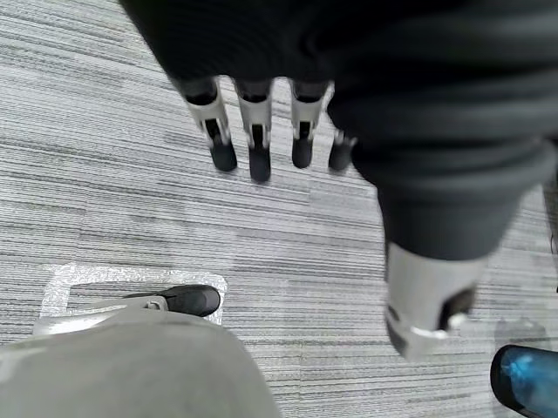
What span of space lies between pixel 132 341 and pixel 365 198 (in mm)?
626

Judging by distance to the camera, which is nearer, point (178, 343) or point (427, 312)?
point (427, 312)

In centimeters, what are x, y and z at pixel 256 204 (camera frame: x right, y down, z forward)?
(-7.0, -3.0, 61.5)

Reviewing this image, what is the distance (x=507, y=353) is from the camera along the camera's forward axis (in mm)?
734

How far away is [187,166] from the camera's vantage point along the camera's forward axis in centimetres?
57.9

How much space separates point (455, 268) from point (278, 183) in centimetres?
58.8

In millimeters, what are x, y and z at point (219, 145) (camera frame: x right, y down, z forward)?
(-40, -42, 154)

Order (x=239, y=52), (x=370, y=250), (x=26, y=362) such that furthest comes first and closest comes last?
(x=370, y=250), (x=26, y=362), (x=239, y=52)

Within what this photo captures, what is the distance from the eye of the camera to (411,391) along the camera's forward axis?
2.200 ft

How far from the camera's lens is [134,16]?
6.4 cm

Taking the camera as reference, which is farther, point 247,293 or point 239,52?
point 247,293

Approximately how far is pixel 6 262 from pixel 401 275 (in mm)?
668

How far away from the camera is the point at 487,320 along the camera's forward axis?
782 millimetres

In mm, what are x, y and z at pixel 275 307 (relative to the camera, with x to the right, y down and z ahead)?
(-26, 206, 594)

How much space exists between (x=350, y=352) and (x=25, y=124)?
839mm

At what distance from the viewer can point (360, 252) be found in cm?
68.1

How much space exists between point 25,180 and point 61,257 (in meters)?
0.160

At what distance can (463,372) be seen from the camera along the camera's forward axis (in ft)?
2.389

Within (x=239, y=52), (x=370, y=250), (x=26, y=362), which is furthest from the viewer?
(x=370, y=250)

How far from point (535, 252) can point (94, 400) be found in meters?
1.220

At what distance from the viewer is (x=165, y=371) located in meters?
0.184

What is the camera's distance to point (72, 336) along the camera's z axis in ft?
0.630

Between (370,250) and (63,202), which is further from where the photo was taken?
(370,250)
